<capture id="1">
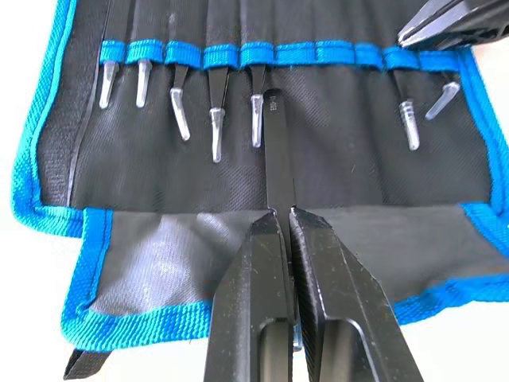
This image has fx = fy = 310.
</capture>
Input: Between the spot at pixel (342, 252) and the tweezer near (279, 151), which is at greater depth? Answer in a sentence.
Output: The tweezer near (279, 151) is further away.
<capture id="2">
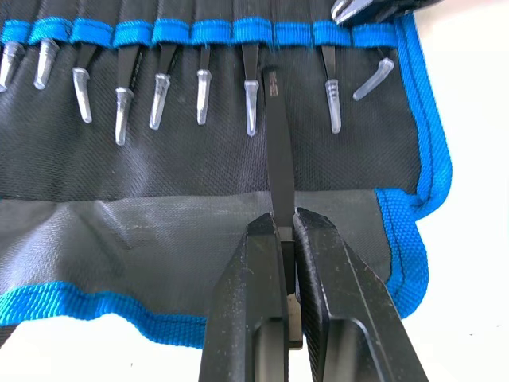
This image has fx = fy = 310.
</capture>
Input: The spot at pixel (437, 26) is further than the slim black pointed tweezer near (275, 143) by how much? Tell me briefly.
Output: About 44 mm further away.
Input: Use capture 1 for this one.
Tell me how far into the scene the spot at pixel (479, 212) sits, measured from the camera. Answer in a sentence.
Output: The spot at pixel (479, 212) sits about 130 mm away.
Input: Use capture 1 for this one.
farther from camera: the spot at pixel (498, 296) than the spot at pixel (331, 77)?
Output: Nope.
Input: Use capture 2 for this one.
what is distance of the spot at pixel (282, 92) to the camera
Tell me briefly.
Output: Roughly 126 mm.
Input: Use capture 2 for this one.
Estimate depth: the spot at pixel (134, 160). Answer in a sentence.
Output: The depth is 126 mm.
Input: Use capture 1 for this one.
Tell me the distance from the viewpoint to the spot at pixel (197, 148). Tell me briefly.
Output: Roughly 132 mm from the viewpoint.
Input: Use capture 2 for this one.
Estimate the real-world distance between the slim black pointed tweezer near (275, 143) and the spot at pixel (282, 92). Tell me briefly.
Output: ~29 mm
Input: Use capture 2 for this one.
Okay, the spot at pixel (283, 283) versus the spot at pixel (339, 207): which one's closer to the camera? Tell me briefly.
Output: The spot at pixel (283, 283), by the look of it.
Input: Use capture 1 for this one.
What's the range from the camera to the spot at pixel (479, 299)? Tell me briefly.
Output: Estimated at 110 mm.
